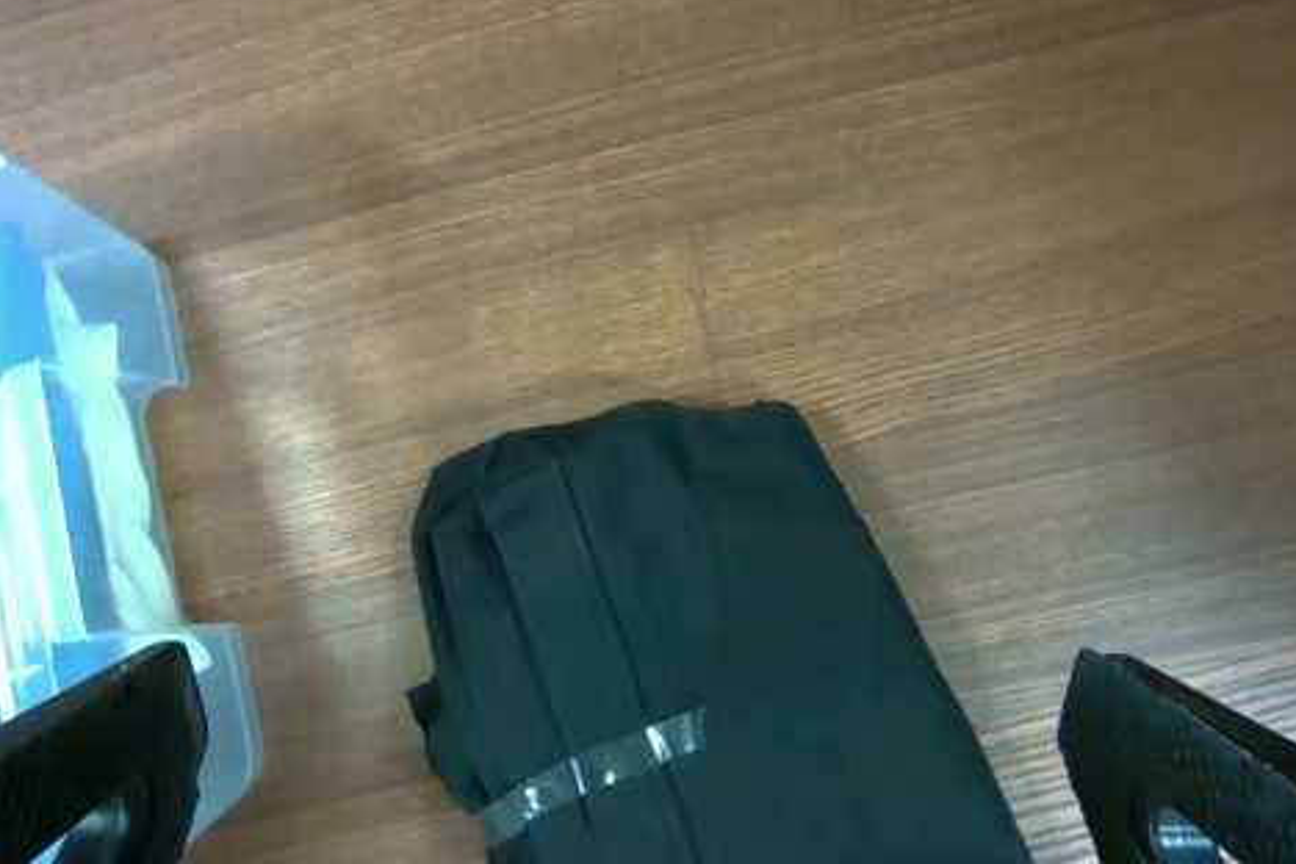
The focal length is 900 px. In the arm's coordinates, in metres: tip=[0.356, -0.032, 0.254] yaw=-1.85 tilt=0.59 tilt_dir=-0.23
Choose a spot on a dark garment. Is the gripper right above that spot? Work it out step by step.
Dark garment: pixel (652, 571)
Going straight down, the gripper lands at: (678, 563)
Offset right in the picture ≈ -0.009 m
Offset up in the picture ≈ -0.002 m
Picture right, in the arm's axes = (cos(yaw), sin(yaw)) = (cos(-1.85), sin(-1.85)) = (-0.276, -0.961)
Picture up, in the arm's axes = (-sin(yaw), cos(yaw)) = (0.961, -0.276)
Move = offset right · picture right + offset up · picture up = -0.009 · (-0.276, -0.961) + (-0.002) · (0.961, -0.276) = (0.001, 0.009) m
New position = tip + move = (0.356, -0.032) + (0.001, 0.009) = (0.357, -0.023) m
Length of the move = √(0.001² + 0.009²) = 0.009 m
Lined up (within 0.02 m)? 0.009 < 0.02, so yes
